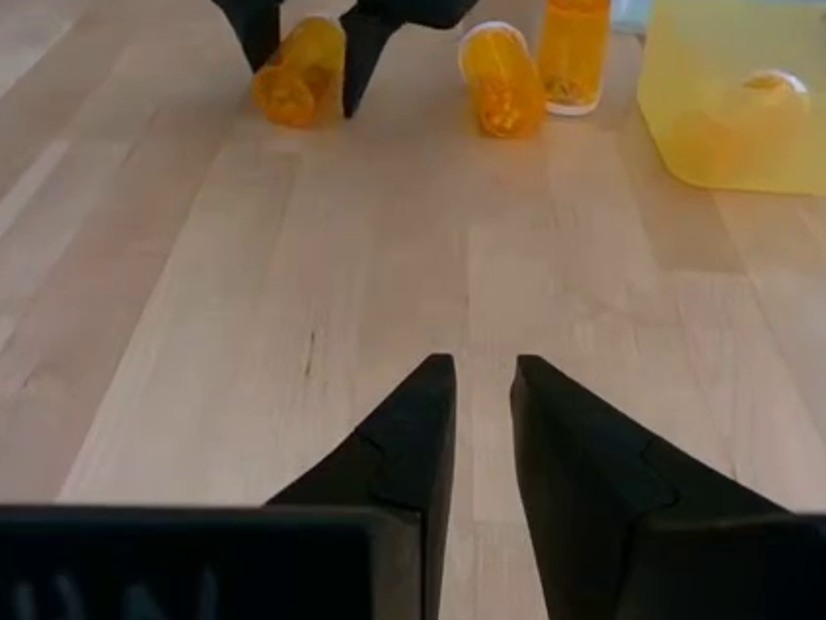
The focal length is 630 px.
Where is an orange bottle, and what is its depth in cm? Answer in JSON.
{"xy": [299, 78], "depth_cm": 36.5}
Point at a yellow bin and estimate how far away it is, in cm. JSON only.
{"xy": [809, 98], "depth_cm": 32.0}
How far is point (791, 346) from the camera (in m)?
0.286
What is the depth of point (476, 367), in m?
0.264
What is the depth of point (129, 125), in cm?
36.9
